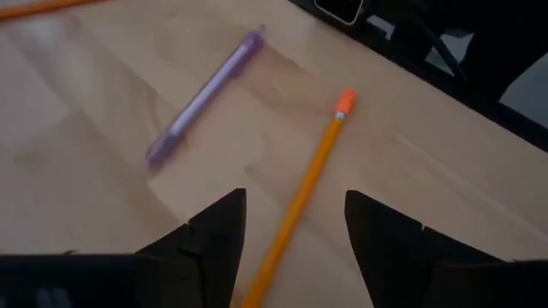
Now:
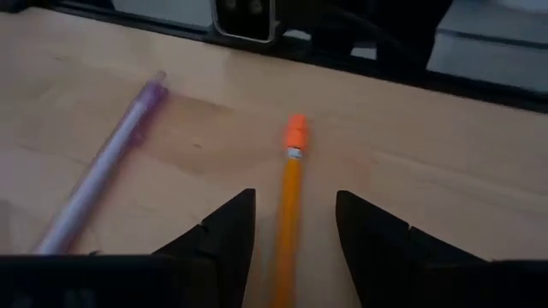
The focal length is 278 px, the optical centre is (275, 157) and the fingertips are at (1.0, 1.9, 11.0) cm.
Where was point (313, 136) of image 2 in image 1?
[358, 109]
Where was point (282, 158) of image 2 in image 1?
[330, 116]
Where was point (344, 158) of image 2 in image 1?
[373, 132]
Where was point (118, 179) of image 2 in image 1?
[219, 98]
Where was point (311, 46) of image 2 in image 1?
[387, 38]
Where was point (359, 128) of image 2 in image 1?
[395, 116]
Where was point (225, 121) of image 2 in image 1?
[298, 76]
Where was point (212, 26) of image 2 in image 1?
out of view
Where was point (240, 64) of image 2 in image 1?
[321, 35]
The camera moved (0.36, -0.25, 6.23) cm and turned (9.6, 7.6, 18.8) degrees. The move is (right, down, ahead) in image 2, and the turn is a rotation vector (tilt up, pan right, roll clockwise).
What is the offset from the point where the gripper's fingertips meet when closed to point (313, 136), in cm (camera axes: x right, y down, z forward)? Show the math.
Match in image 1: (358, 109)
Lens distortion: small
With the camera's turn undone = (358, 109) rotated by (-9.6, -7.6, -18.8) degrees = (307, 139)
Shift in x = 307 − 313 = -6 px, too small to triangulate
Depth by eye ≈ 14.8 cm
Right of the camera = (x − centre x) × depth ÷ focal length = (313 − 275) × 14.8 ÷ 278 = 2.0 cm
Down from the camera = (y − centre y) × depth ÷ focal length = (136 − 157) × 14.8 ÷ 278 = -1.1 cm
Offset = (right, down, depth) − fingertips = (2.0, -1.1, 14.8) − (1.0, 1.9, 11.0) = (1.0, -3.0, 3.8) cm
Is that point where the fingertips would close? no
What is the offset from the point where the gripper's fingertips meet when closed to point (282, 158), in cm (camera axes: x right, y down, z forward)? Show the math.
Match in image 1: (330, 116)
Lens distortion: small
With the camera's turn undone = (330, 116) rotated by (-9.6, -7.6, -18.8) degrees = (284, 153)
Shift in y = 153 − 158 = -5 px, too small to triangulate
Depth by eye ≈ 13.9 cm
Right of the camera = (x − centre x) × depth ÷ focal length = (282 − 275) × 13.9 ÷ 278 = 0.3 cm
Down from the camera = (y − centre y) × depth ÷ focal length = (158 − 157) × 13.9 ÷ 278 = 0.1 cm
Offset = (right, down, depth) − fingertips = (0.3, 0.1, 13.9) − (1.0, 1.9, 11.0) = (-0.7, -1.8, 2.9) cm
Is that point where the fingertips would close? no
